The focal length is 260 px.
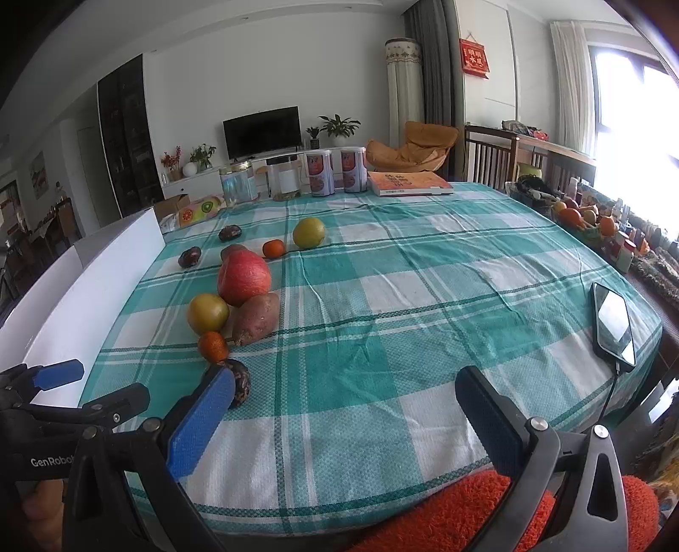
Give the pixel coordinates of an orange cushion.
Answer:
(446,514)

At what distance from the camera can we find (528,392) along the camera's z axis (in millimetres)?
176

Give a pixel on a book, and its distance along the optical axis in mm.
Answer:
(408, 184), 613 mm

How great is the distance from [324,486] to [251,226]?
0.499 metres

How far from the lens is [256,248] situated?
1.409 ft

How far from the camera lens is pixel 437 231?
434 mm

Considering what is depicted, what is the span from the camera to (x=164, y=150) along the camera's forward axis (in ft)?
7.354

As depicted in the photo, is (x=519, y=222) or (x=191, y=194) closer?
(x=519, y=222)

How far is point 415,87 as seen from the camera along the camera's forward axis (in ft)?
6.774

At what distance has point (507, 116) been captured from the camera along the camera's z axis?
1868 mm

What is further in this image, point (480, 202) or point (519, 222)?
point (480, 202)

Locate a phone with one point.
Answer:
(613,325)

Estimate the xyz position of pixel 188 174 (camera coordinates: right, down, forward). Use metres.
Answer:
(-1.808, -1.371, 2.430)

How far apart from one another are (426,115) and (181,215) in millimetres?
2715

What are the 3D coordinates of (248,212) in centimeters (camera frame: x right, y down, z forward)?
(-23.5, -19.6, 59.4)

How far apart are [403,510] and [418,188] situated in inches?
25.00

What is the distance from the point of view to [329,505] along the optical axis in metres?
0.130

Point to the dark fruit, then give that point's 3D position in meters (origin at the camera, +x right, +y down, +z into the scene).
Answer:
(240, 382), at (-0.084, 0.073, 0.192)

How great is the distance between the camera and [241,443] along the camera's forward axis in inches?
6.54

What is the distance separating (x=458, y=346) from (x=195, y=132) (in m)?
3.321

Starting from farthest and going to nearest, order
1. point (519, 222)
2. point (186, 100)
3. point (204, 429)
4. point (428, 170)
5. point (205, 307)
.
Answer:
point (186, 100)
point (428, 170)
point (519, 222)
point (205, 307)
point (204, 429)
